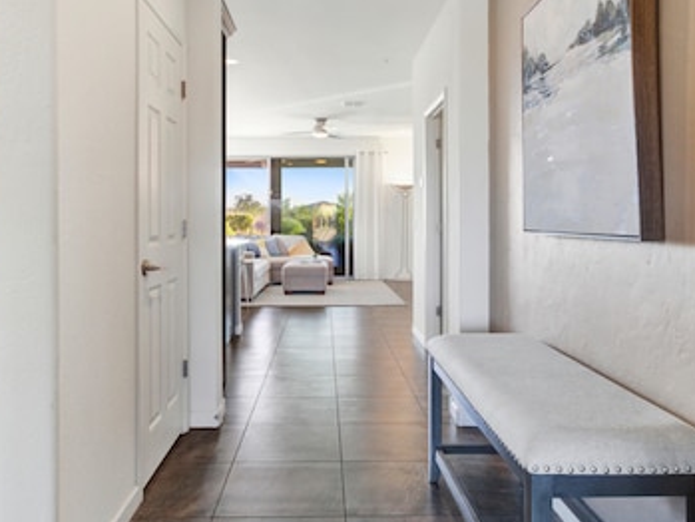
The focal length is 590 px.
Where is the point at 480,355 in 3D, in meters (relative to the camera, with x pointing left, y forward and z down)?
(-0.48, 2.20, 0.34)

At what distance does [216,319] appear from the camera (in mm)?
3274

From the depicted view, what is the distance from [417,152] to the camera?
5735 millimetres

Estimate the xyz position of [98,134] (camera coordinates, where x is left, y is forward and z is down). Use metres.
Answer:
(0.84, 1.92, -0.43)

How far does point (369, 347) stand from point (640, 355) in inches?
146

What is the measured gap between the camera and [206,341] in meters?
3.25

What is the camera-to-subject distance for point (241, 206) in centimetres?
1120

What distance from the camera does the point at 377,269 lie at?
1104 centimetres

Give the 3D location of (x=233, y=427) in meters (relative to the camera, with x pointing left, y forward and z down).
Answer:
(0.64, 3.32, 0.91)

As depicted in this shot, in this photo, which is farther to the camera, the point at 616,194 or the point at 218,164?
the point at 218,164

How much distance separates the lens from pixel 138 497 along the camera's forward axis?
2396 millimetres

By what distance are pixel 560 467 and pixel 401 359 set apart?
11.5 feet

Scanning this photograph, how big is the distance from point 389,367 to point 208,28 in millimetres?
2818

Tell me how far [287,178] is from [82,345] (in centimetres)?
956

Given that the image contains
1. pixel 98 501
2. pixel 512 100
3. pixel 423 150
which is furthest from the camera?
pixel 423 150

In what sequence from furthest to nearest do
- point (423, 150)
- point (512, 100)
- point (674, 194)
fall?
point (423, 150), point (512, 100), point (674, 194)

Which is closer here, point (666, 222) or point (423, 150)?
point (666, 222)

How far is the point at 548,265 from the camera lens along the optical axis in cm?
242

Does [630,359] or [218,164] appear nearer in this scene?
[630,359]

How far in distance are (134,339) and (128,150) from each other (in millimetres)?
751

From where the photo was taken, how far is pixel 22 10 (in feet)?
5.03

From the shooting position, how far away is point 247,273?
26.0 ft

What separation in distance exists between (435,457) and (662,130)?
1.64m
